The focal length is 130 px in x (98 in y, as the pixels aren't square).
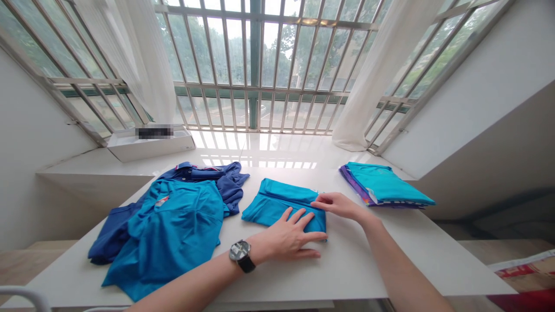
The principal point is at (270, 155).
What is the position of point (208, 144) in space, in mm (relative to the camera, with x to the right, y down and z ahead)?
(-604, -146, 1316)

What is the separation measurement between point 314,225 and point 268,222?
11.9 centimetres

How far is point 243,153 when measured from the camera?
143.7 centimetres

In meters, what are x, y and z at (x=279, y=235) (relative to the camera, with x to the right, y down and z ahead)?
(0.020, 0.227, 0.286)

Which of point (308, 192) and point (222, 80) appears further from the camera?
point (222, 80)

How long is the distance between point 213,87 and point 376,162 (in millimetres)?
1288

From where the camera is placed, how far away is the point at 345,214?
320 mm

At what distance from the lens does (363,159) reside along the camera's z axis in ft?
3.251

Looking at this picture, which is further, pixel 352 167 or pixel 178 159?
pixel 178 159

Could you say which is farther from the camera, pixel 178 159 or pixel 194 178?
pixel 178 159

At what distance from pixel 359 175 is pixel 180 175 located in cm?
64.8

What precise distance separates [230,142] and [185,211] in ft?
3.406

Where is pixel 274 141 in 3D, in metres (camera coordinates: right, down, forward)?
(0.037, -0.177, 1.258)

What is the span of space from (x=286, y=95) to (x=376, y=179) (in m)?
0.888

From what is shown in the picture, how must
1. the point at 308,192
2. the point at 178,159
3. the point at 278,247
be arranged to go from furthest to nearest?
the point at 178,159 → the point at 308,192 → the point at 278,247

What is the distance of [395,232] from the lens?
343mm

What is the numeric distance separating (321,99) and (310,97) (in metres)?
0.085

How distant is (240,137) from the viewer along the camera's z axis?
1.232 meters

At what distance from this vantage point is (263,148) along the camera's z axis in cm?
133.4

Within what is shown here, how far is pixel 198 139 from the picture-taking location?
125.9 cm

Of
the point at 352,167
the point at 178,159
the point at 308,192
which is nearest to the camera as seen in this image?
the point at 308,192

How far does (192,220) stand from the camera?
316 mm

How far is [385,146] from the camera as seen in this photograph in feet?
2.809
